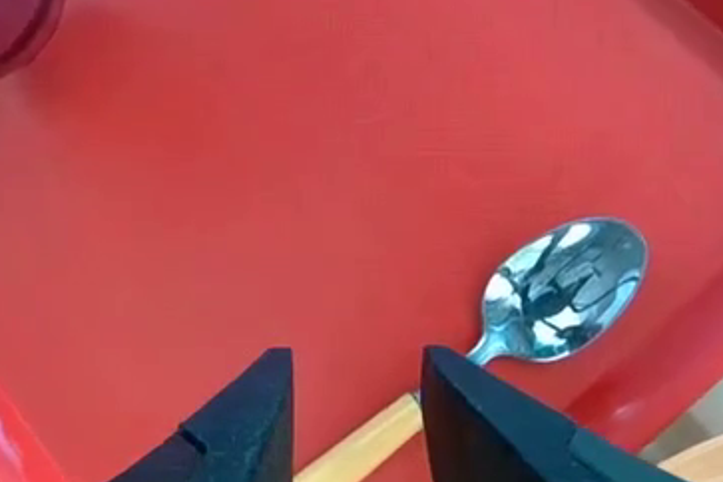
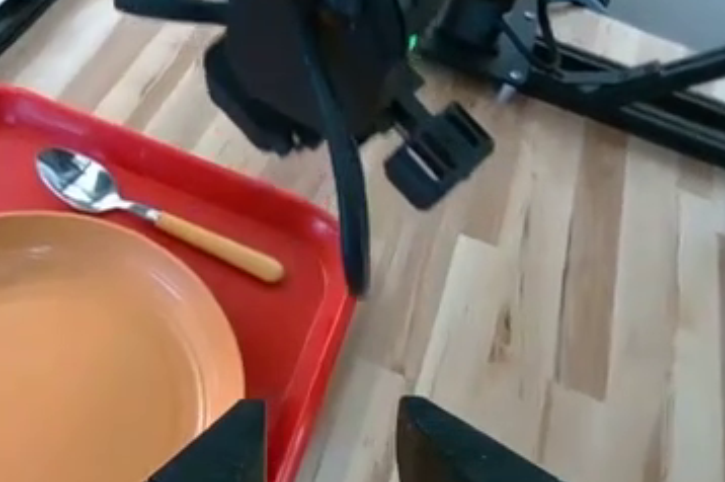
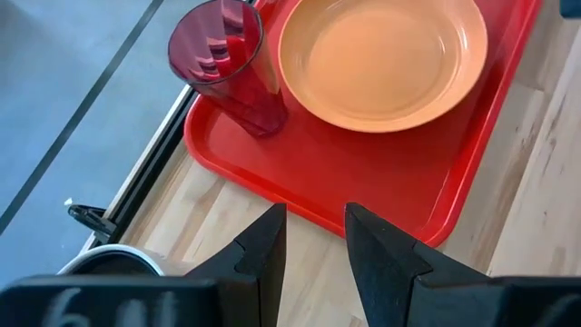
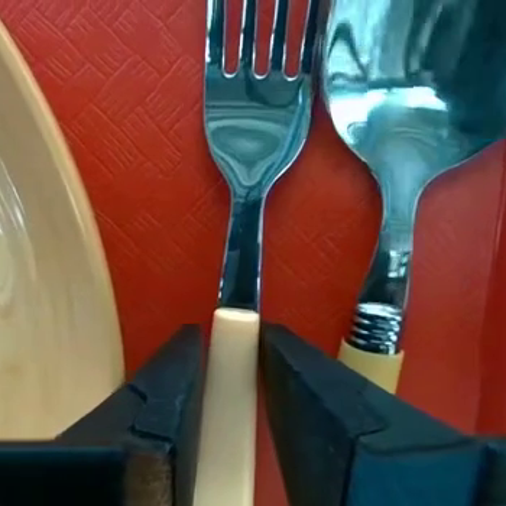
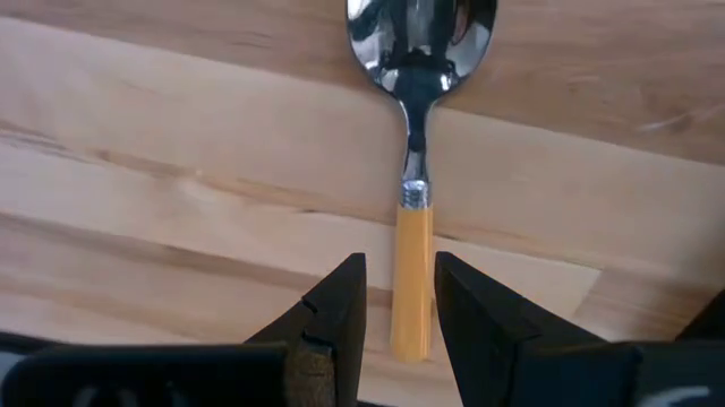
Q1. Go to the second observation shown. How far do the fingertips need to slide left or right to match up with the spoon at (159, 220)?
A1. 9.9cm left or so.

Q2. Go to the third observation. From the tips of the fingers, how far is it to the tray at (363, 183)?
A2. approx 25.1cm

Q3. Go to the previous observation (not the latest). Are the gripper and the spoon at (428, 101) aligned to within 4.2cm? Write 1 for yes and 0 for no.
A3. 0

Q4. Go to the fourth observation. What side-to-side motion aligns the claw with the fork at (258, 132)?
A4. Probably 0.5cm right.

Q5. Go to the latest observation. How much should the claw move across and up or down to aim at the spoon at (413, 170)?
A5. Correction is 0.8cm right and 1.9cm up.

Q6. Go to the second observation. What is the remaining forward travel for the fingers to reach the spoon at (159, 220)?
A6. 37.2cm.

